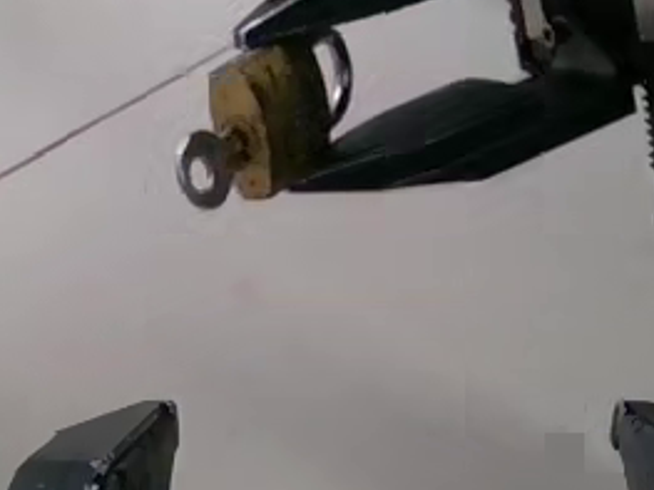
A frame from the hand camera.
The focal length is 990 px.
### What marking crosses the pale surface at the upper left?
A thin, dark diagonal line

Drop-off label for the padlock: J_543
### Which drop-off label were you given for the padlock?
The drop-off label for the padlock is J_543.

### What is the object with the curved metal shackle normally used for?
Locking things shut

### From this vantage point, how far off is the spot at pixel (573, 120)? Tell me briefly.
I'd estimate 0.202 meters.

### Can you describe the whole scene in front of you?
A black gripper reaches in from the upper right and holds a brass padlock with a key in it above a plain pale surface. The tips of your own dark fingers show at the bottom left and bottom right, with nothing between them.

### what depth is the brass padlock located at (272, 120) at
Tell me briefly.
0.179 meters.

